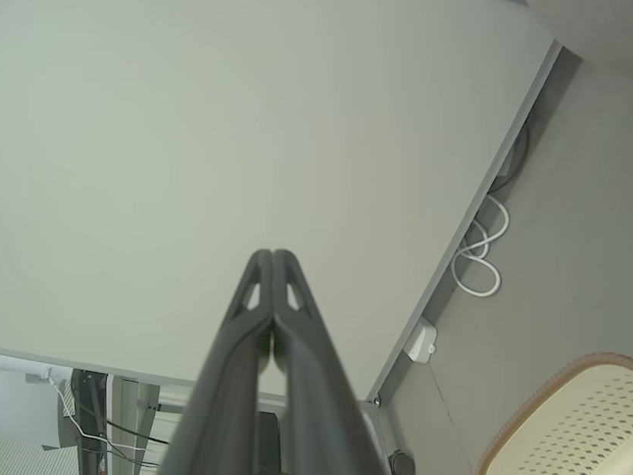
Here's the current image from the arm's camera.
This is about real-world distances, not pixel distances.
| Euclidean pixel 147,132–pixel 549,442 | 73.3 cm |
| Euclidean pixel 109,139–pixel 262,135 | 26.7 cm |
| Euclidean pixel 321,150–pixel 66,181 | 47.0 cm |
| depth offset pixel 147,132 relative to pixel 549,442 | 14.8 cm |
| distance from camera to pixel 262,135 | 64.9 cm |
| camera range to pixel 100,74 | 56.7 cm |
| pixel 321,150 distance to camera | 67.5 cm |
| pixel 66,181 distance from viewpoint | 64.1 cm |
